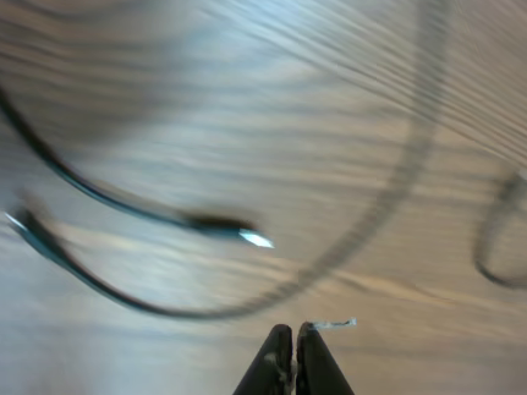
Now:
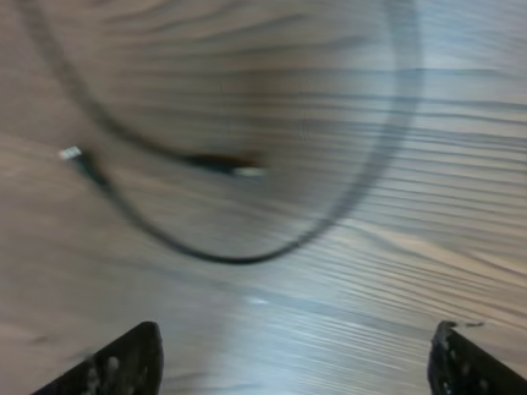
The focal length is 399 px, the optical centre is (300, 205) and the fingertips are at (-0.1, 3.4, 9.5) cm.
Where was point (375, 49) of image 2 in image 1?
[394, 122]
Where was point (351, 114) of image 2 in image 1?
[355, 180]
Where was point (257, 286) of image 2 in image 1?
[238, 335]
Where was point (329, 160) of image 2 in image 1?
[323, 221]
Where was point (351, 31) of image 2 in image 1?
[378, 101]
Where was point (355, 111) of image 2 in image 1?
[359, 178]
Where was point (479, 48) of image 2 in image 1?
[480, 129]
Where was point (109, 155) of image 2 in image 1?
[56, 214]
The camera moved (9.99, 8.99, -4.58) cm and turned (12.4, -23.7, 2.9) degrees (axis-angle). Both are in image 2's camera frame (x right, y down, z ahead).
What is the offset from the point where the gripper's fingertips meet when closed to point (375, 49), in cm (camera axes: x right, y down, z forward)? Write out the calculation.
Match in image 1: (394, 122)
Lens distortion: small
Without the rotation = (394, 122) rotated by (-12.4, 23.7, -2.9) degrees = (592, 192)
Disparity in x = 592 - 375 = 217 px
Pixels from centre = 592 - 300 = 292 px
Depth = (focal length × move right - pixels from centre × move ahead) / disparity = (399 × 9.99 - 292 × (-4.58)) / 217 = (3986.01 - (-1337.36)) / 217 = 5323.37 / 217 = 24.5 cm
Right of the camera = (x - centre x) × depth / focal length = (375 - 300) × 24.5 / 399 = 4.6 cm
Down from the camera = (y - centre y) × depth / focal length = (49 - 205) × 24.5 / 399 = -9.6 cm
Offset = (right, down, depth) - fingertips = (4.6, -9.6, 24.5) - (-0.1, 3.4, 9.5) = (4.7, -13.0, 15.0) cm
Between the fingers? no
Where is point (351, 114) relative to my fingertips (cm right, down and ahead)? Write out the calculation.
Match in image 1: (355, 180)
Lens distortion: small
Without the rotation = (355, 180) rotated by (-12.4, 23.7, -2.9) degrees = (548, 263)
Disparity in x = 548 - 351 = 197 px
Pixels from centre = 548 - 300 = 248 px
Depth = (focal length × move right - pixels from centre × move ahead) / disparity = (399 × 9.99 - 248 × (-4.58)) / 197 = (3986.01 - (-1135.84)) / 197 = 5121.85 / 197 = 26.0 cm
Right of the camera = (x - centre x) × depth / focal length = (351 - 300) × 26.0 / 399 = 3.3 cm
Down from the camera = (y - centre y) × depth / focal length = (114 - 205) × 26.0 / 399 = -5.9 cm
Offset = (right, down, depth) - fingertips = (3.3, -5.9, 26.0) - (-0.1, 3.4, 9.5) = (3.4, -9.3, 16.5) cm
Between the fingers? no
